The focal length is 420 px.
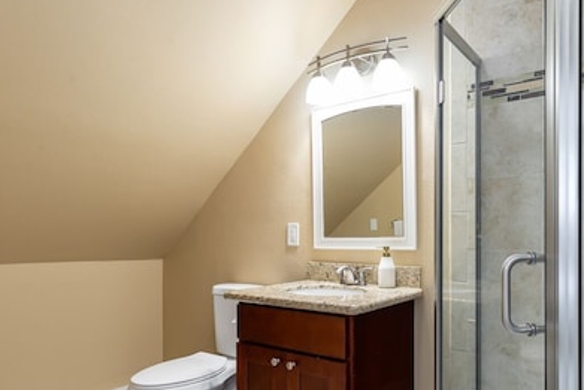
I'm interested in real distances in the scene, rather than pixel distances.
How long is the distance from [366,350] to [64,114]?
63.2 inches

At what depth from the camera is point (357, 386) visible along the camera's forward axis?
56.0 inches

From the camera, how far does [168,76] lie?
2.06 metres

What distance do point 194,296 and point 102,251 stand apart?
627 millimetres

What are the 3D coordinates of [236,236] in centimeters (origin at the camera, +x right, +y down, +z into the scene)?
(-33, 27, 266)

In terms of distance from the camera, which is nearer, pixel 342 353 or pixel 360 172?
pixel 342 353

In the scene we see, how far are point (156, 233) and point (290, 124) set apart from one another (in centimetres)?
118

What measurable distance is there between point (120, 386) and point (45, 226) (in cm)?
119

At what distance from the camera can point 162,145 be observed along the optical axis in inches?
93.0

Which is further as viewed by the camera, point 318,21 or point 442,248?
point 318,21

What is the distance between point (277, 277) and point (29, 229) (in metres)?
1.30

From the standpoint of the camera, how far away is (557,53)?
3.15 feet

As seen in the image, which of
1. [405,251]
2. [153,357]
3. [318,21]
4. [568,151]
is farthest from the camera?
[153,357]

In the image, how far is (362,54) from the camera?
6.96ft

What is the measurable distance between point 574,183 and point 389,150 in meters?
1.14

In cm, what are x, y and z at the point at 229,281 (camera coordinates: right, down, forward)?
(-38, 55, 268)

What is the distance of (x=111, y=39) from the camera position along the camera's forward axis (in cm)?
182

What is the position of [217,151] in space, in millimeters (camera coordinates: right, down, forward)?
(-419, -242, 2562)

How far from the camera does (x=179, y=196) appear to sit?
2721 millimetres

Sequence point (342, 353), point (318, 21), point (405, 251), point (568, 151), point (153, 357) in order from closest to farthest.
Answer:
point (568, 151) → point (342, 353) → point (405, 251) → point (318, 21) → point (153, 357)

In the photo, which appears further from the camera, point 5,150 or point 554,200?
point 5,150

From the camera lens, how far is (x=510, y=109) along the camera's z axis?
4.49ft

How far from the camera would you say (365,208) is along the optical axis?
205 cm
